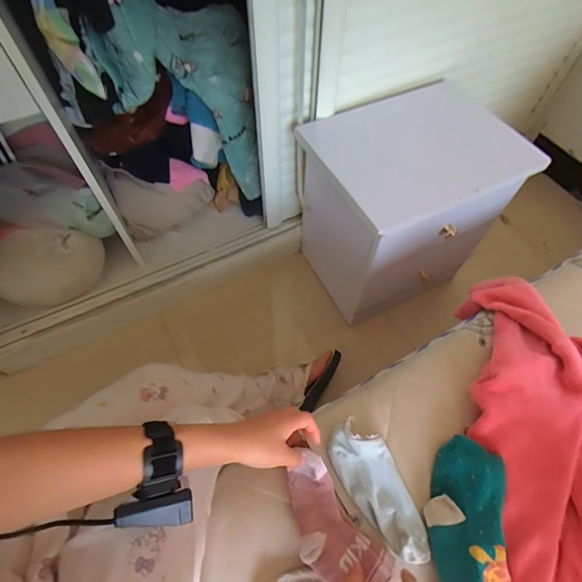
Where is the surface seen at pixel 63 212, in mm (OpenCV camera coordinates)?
(-536, -186, 853)

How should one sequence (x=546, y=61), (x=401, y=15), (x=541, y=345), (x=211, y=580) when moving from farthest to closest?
1. (x=546, y=61)
2. (x=401, y=15)
3. (x=541, y=345)
4. (x=211, y=580)

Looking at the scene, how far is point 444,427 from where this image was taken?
0.503m

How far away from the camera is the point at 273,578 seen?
420 mm

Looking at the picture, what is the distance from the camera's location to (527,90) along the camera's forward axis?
115.7 cm

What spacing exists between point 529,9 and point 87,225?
122.1 centimetres

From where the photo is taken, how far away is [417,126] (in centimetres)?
83.1

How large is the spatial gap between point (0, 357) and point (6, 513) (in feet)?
2.613

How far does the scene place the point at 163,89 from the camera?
879mm

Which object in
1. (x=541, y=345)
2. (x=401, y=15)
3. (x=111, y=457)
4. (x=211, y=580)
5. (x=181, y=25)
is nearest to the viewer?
(x=111, y=457)

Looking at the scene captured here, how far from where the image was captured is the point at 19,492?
27.6 cm

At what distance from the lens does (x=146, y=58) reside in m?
0.774

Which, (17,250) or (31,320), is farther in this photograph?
(31,320)

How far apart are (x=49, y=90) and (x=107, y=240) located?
13.95 inches

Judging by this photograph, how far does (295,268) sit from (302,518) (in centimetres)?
85.0

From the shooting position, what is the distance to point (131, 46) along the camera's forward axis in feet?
2.470

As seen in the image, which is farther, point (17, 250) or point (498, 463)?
point (17, 250)

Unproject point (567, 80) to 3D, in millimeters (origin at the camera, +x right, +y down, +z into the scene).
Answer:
(921, -702, 1204)

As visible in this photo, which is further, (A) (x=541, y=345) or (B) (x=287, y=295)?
(B) (x=287, y=295)

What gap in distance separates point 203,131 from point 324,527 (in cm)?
94.3

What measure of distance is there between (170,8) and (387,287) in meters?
0.847

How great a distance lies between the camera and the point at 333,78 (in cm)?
78.4

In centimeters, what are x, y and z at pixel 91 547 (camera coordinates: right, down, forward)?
(-19.3, 24.8, 35.0)
